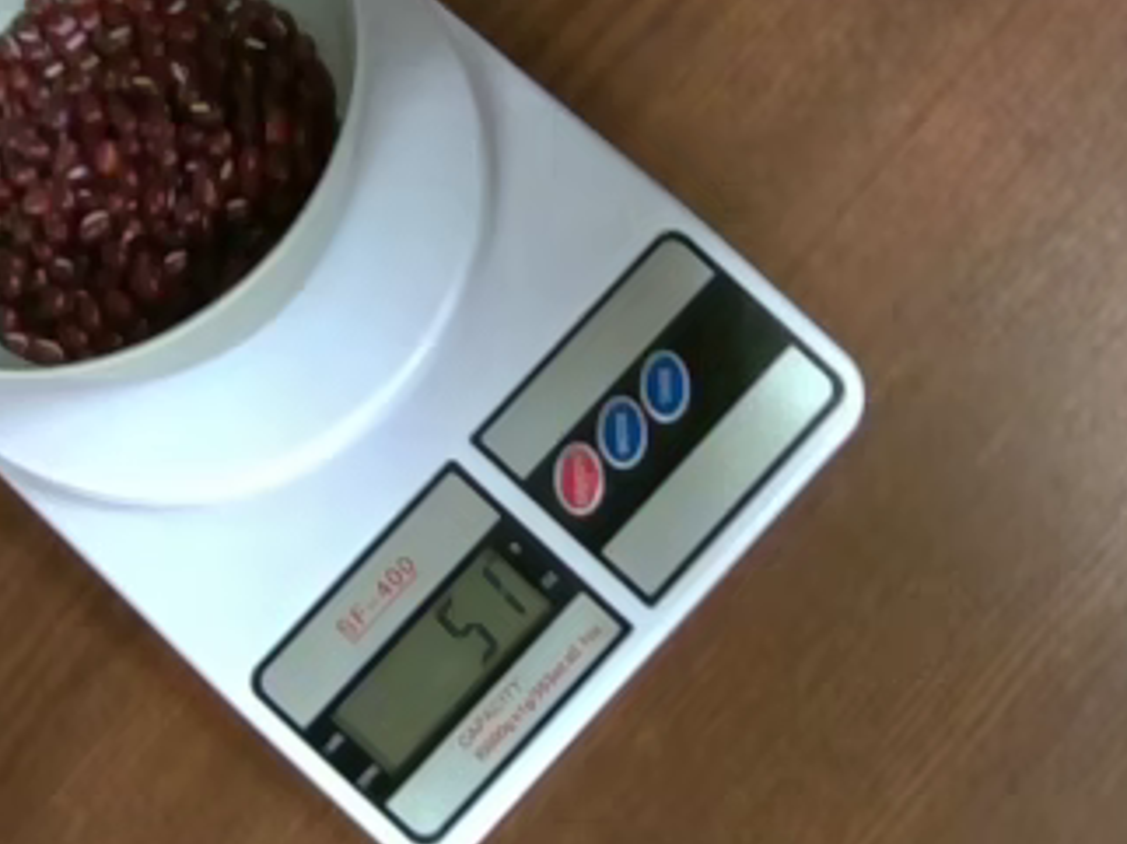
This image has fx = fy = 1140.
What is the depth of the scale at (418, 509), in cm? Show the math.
Real span ≈ 15.0 cm
Edges: (166, 635), (618, 156)
Span in pixels = √((618 − 166)² + (635 − 156)²) = 659 px
Distance = focal length × real span / span in pixels = 1140 × 15.0 / 659 = 25.9 cm
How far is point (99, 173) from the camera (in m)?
0.237
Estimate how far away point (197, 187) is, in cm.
23.5
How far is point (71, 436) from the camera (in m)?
0.245
